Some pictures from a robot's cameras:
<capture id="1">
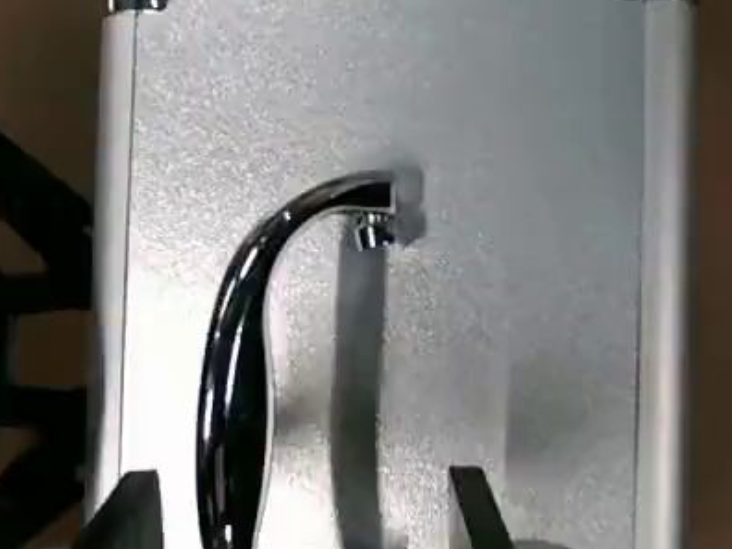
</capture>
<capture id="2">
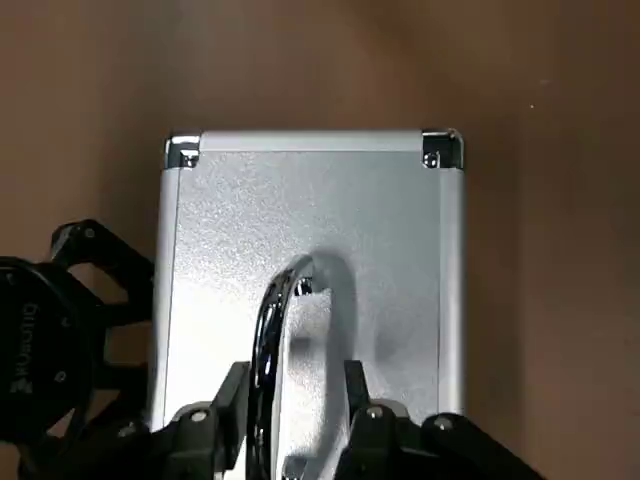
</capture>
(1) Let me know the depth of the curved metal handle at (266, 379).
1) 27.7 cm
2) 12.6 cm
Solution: 2
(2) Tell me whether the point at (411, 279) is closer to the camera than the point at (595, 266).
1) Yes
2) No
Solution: 1
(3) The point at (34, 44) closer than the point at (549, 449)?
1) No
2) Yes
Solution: 1
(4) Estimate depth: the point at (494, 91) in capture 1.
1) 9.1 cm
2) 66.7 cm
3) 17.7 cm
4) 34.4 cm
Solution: 3
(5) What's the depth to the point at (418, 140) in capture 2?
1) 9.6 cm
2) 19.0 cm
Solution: 2
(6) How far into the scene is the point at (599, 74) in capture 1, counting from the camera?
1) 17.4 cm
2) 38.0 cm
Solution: 1
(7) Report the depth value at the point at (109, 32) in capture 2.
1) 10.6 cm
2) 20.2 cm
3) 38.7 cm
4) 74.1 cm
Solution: 3
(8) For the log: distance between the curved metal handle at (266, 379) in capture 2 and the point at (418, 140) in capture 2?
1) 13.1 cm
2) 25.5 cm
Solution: 1
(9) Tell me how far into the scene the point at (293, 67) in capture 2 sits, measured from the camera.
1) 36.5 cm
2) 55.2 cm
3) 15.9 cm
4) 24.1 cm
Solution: 1
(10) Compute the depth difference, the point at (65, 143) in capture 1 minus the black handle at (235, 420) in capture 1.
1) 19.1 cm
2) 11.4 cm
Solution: 1
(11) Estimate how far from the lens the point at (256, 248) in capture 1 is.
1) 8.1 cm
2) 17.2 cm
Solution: 2
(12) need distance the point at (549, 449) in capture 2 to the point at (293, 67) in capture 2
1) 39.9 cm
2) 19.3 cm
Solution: 1
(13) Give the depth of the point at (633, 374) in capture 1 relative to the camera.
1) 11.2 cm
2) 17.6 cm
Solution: 2
